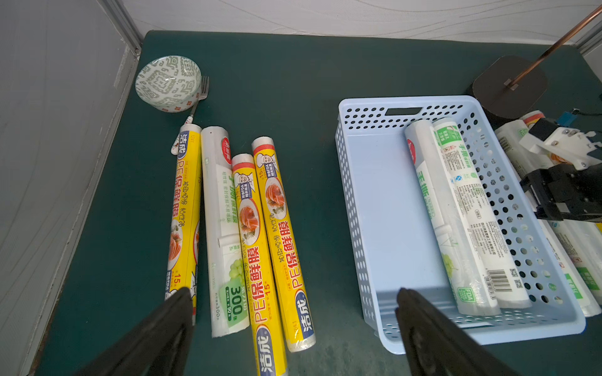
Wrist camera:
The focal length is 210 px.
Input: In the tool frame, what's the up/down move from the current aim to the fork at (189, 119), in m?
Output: up 0.002
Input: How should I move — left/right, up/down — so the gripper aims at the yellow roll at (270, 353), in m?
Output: left 0.034, then down 0.205
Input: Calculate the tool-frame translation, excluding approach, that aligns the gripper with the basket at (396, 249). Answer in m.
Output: right 0.160, then down 0.161
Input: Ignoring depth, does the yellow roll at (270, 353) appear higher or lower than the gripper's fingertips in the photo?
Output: lower
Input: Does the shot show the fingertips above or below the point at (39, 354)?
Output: above
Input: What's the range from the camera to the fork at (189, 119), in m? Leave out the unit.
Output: 0.420
